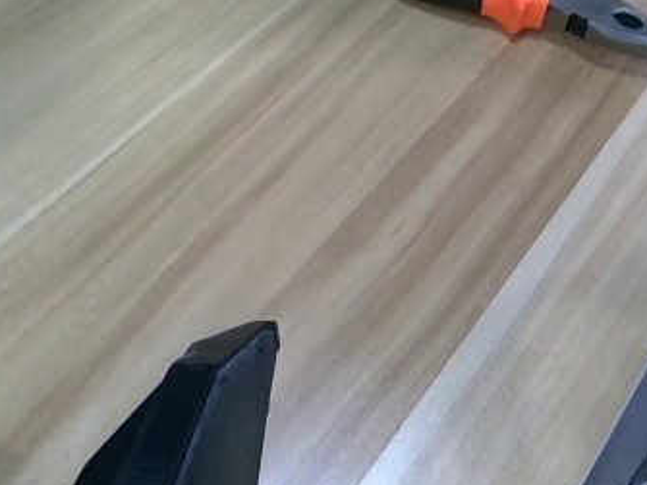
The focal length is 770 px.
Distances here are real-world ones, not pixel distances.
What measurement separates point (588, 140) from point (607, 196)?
0.087ft

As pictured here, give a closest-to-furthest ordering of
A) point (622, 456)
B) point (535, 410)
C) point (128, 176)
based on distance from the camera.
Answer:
point (535, 410) < point (128, 176) < point (622, 456)

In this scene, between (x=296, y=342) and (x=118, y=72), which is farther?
(x=118, y=72)

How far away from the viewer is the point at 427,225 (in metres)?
0.253

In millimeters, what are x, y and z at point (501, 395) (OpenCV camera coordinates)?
(52, 45, 217)

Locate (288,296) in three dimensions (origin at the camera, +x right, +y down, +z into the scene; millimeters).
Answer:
(-11, 17, 238)

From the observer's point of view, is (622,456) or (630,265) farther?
(622,456)

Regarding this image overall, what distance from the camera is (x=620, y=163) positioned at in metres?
0.267

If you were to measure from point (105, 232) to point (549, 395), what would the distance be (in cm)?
14.8

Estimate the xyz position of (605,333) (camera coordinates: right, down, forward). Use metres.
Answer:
(0.088, 0.028, 0.228)

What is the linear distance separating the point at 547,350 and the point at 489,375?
0.81 inches

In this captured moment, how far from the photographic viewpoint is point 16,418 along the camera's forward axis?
0.715 feet

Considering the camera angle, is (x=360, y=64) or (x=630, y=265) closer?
(x=630, y=265)

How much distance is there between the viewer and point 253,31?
30.5cm

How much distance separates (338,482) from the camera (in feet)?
0.669

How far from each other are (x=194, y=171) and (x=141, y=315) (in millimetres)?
57

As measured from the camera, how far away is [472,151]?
0.271m

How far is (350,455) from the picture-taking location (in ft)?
0.682

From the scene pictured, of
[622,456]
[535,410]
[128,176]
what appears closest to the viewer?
[535,410]

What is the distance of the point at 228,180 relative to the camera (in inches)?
10.39

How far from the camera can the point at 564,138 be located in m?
0.275

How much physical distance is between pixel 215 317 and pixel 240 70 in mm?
104

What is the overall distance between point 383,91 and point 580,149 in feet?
0.249
